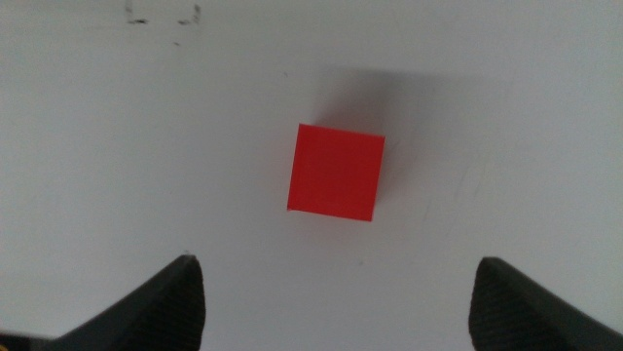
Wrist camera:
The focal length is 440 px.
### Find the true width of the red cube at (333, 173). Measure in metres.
I'd estimate 0.050 m.

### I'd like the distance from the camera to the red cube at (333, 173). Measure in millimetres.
252 mm from the camera.

